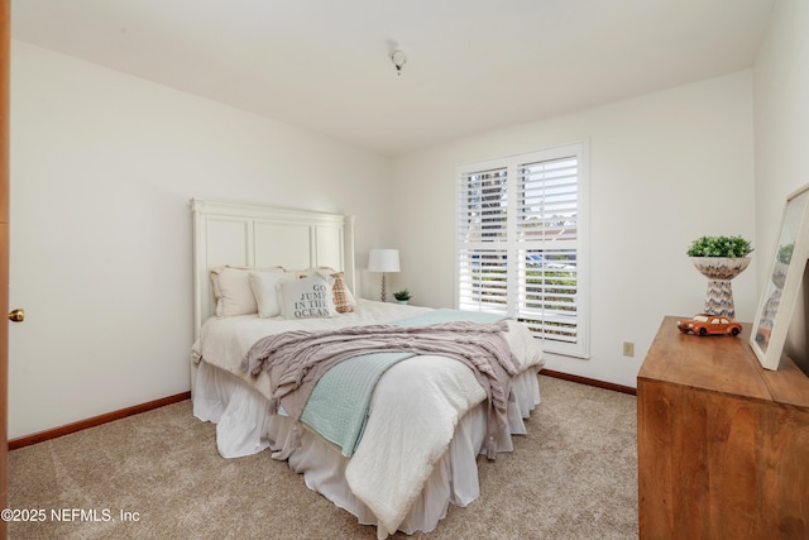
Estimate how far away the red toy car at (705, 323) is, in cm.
164.8
